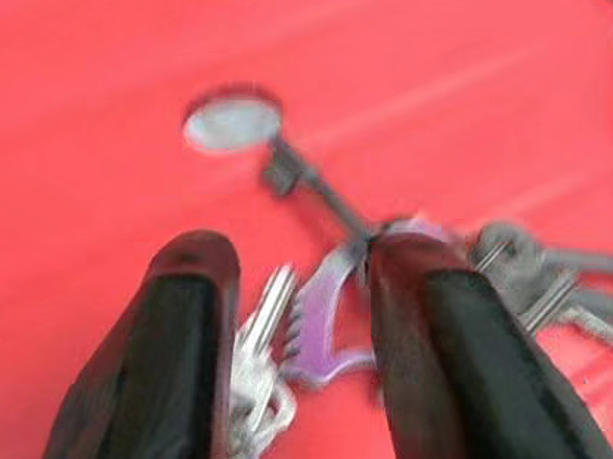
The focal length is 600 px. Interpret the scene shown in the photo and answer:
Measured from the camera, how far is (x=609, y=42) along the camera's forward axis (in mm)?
215

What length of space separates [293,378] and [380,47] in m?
0.121

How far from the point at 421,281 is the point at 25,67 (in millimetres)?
162

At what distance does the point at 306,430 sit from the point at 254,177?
7.2cm

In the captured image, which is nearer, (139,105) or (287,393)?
(287,393)

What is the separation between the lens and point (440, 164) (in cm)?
17.7

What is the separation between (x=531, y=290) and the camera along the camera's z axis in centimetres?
14.5

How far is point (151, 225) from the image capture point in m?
0.158

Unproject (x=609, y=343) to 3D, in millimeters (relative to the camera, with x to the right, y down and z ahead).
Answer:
(74, 28, 148)

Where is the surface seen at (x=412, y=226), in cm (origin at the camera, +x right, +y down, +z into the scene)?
(2.8, 0.0, 15.7)

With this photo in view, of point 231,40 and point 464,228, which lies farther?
point 231,40

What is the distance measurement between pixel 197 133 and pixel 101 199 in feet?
0.114

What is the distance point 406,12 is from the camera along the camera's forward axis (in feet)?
0.703

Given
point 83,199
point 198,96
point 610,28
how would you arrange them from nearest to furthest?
point 83,199
point 198,96
point 610,28

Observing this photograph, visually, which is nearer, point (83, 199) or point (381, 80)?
point (83, 199)

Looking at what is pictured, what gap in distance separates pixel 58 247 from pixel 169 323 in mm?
98

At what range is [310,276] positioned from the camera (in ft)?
0.490

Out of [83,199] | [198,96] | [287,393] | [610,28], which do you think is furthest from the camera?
[610,28]

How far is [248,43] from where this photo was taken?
200 millimetres

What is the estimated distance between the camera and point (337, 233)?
6.27 inches

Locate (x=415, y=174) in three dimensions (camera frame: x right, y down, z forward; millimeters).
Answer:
(31, -15, 174)

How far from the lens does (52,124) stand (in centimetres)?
17.5

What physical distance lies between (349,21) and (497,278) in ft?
0.363
